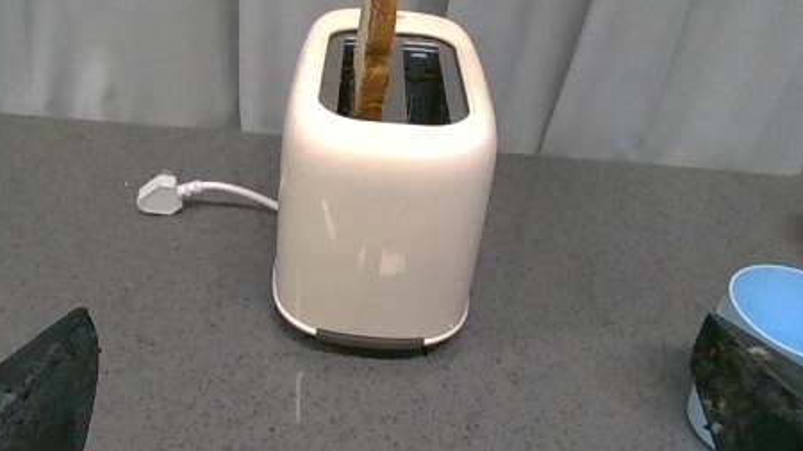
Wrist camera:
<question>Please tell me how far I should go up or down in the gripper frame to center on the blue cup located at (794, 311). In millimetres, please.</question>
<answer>Move 202 millimeters down.</answer>
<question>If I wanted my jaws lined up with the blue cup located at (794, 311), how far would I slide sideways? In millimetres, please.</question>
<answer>About 275 millimeters to the right.</answer>
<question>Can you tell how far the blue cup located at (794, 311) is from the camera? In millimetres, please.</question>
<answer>About 427 millimeters.</answer>
